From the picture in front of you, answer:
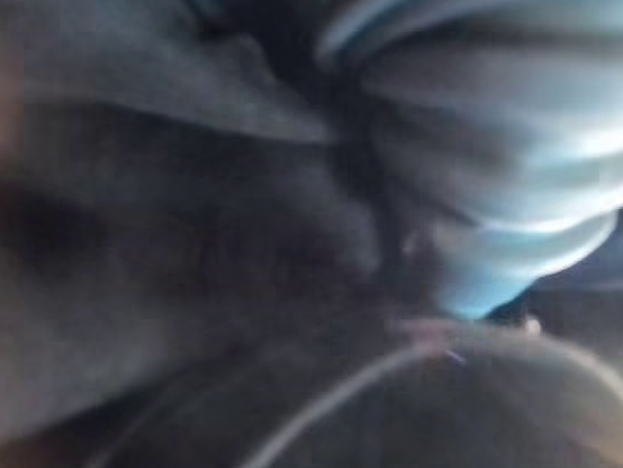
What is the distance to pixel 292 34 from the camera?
6.8 cm

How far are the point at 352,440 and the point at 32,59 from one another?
0.285 feet

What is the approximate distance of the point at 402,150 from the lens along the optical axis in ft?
0.218

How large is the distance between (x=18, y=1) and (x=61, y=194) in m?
0.033

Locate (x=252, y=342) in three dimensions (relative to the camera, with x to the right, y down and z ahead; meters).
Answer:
(-0.011, 0.020, 0.065)

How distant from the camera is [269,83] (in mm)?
73

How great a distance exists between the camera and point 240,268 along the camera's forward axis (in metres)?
0.068

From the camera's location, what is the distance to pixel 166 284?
0.062 meters

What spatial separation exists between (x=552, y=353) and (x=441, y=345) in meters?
0.027

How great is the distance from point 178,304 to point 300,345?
0.024 meters

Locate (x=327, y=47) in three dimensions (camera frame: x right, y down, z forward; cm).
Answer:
(0.3, -3.3, 6.4)

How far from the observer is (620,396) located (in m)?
0.079

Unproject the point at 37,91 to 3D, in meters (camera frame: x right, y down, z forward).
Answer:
(-0.048, -0.025, 0.064)

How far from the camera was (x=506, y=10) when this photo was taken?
0.161ft

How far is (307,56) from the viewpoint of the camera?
68mm

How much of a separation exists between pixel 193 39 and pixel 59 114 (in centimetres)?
2.9

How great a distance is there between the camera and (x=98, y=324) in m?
0.056

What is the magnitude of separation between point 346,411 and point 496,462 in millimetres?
28
